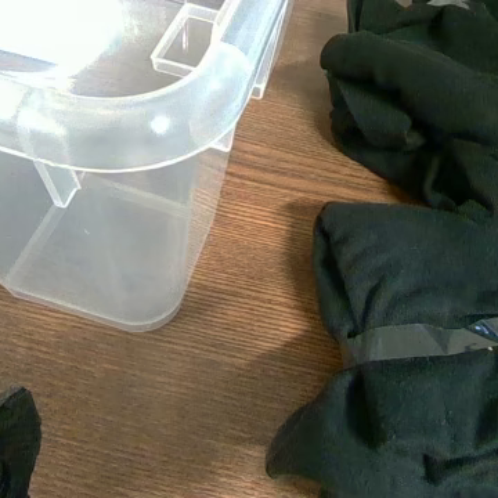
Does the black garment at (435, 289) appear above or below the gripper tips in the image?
above
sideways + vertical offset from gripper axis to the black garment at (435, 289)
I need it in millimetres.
right by 76 / down by 22
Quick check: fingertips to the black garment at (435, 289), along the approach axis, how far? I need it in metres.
0.090
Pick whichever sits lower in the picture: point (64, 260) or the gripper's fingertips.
the gripper's fingertips
